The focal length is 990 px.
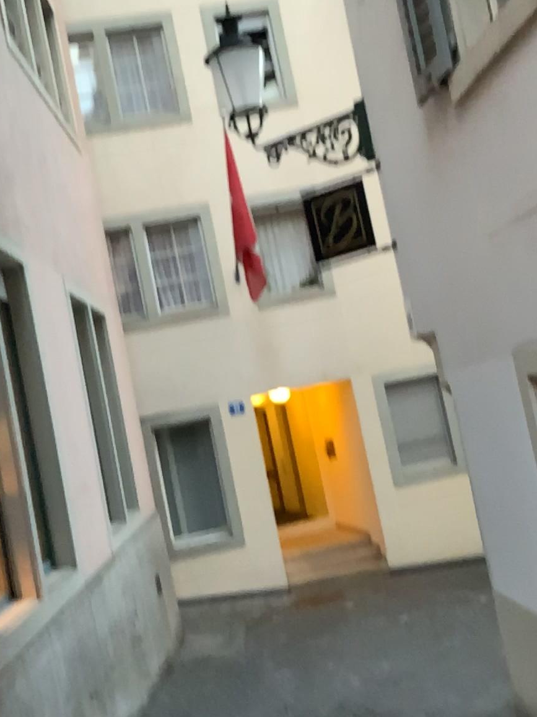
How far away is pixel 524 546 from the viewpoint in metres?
4.98

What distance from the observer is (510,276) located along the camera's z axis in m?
4.47

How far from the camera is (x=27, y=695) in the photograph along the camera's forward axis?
4.71 meters

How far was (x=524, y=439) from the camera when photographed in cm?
471

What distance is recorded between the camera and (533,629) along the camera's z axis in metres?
4.95

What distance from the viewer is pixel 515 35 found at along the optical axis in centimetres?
391

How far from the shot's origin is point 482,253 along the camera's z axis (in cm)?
482
